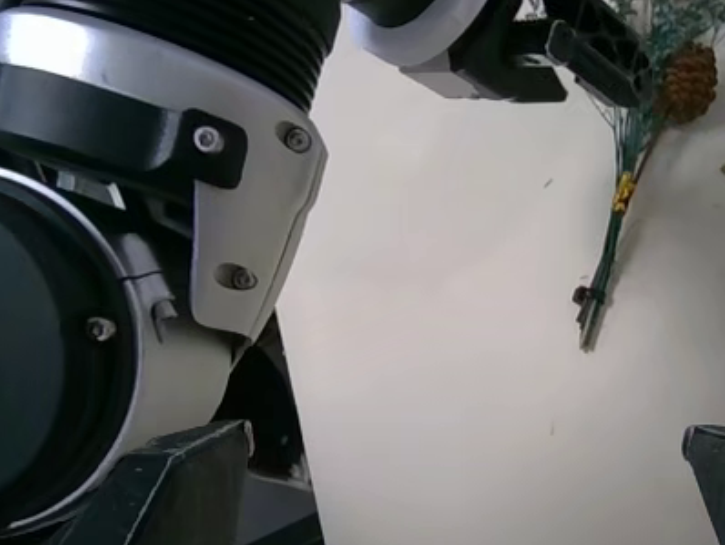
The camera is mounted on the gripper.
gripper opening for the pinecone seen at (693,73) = 25mm.
